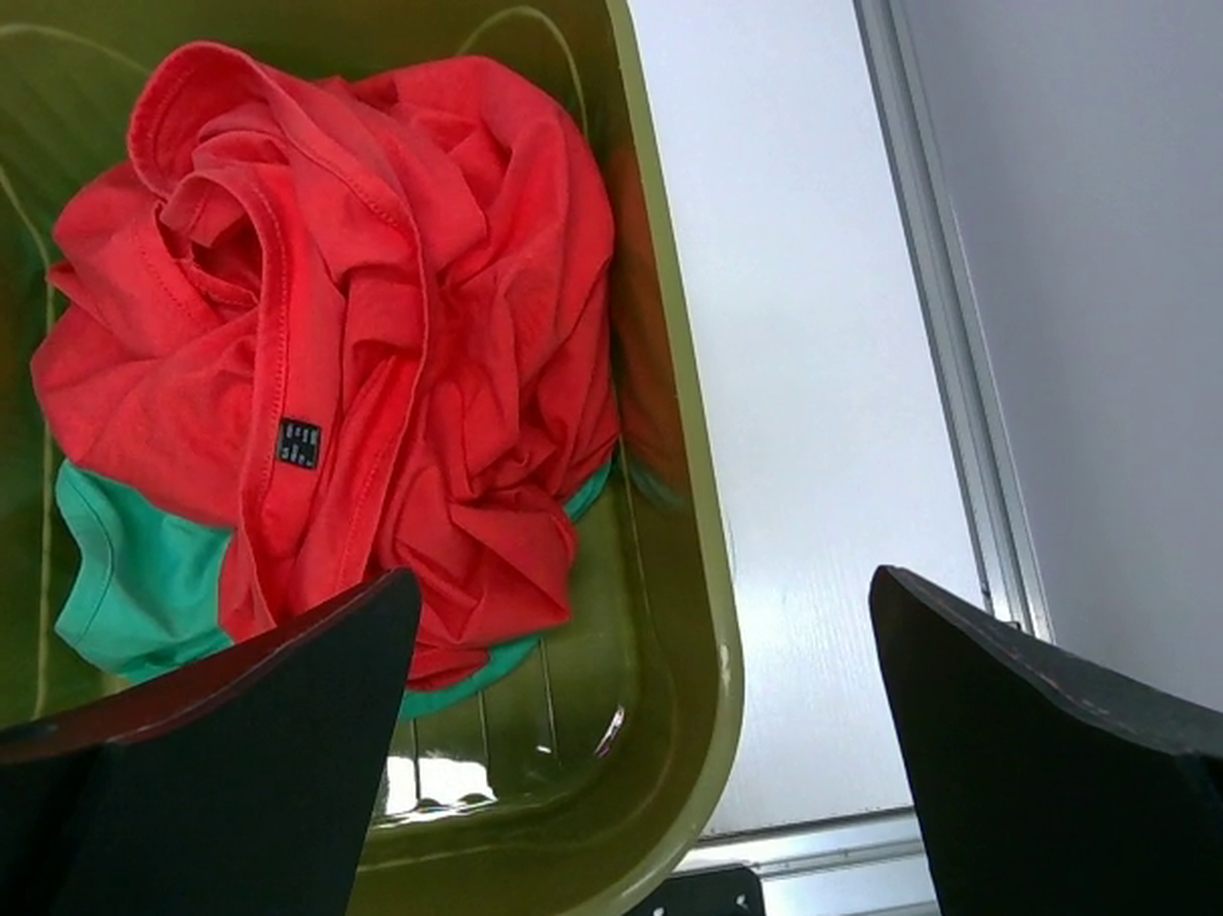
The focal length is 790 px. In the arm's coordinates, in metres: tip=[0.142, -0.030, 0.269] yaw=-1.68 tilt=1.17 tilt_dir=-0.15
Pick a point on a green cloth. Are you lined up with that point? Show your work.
Green cloth: at (142, 614)
Going straight down, the gripper lands at: (591, 668)
Gap right in the picture ≈ -0.178 m
Gap up in the picture ≈ 0.014 m
Picture right, in the arm's axes = (cos(yaw), sin(yaw)) = (cos(-1.68), sin(-1.68)) = (-0.109, -0.994)
Picture up, in the arm's axes = (-sin(yaw), cos(yaw)) = (0.994, -0.109)
Move = gap right × picture right + gap up × picture up = -0.178 × (-0.109, -0.994) + 0.014 × (0.994, -0.109) = (0.033, 0.175) m
Target = tip + move = (0.142, -0.030) + (0.033, 0.175) = (0.175, 0.145) m
Distance to move = √(0.033² + 0.175²) = 0.178 m
Lined up (within 0.02 m)? 0.178 ≥ 0.02, so no
